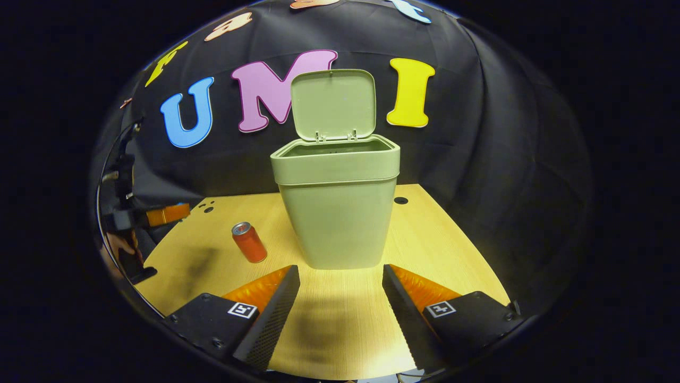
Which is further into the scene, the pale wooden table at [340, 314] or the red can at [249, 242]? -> red can
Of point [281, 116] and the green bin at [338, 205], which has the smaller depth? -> green bin at [338, 205]
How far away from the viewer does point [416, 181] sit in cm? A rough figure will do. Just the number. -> 68
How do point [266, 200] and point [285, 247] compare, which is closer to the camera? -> point [285, 247]
